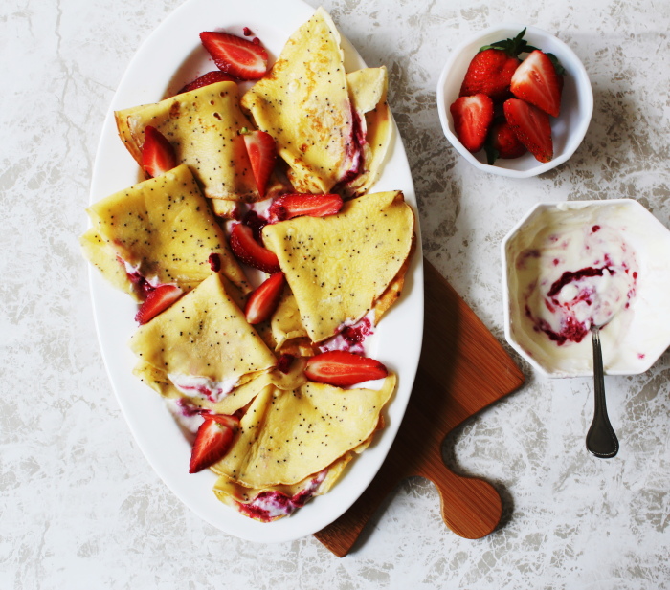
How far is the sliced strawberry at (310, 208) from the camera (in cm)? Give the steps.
Opposite edges: (268, 210), (343, 200)
Actual size ≈ 5.0 cm
Size in the image = sqrt((343 - 268)^2 + (210 - 200)^2) = 76 px
Focal length ≈ 1390 px
Depth = focal length * actual size / size in the image = 1390 * 5.0 / 76 = 91.4 cm
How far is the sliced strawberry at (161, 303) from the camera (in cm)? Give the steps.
Opposite edges: (134, 319), (177, 285)
Actual size ≈ 3.6 cm
Size in the image = sqrt((177 - 134)^2 + (319 - 285)^2) = 55 px
Depth = focal length * actual size / size in the image = 1390 * 3.6 / 55 = 91.0 cm
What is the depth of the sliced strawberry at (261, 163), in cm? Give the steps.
Opposite edges: (247, 132), (264, 196)
Actual size ≈ 4.4 cm
Size in the image = sqrt((264 - 247)^2 + (196 - 132)^2) = 66 px
Depth = focal length * actual size / size in the image = 1390 * 4.4 / 66 = 92.7 cm
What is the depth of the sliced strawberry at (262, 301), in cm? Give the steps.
Opposite edges: (279, 271), (251, 324)
Actual size ≈ 4.0 cm
Size in the image = sqrt((279 - 251)^2 + (324 - 271)^2) = 60 px
Depth = focal length * actual size / size in the image = 1390 * 4.0 / 60 = 92.7 cm
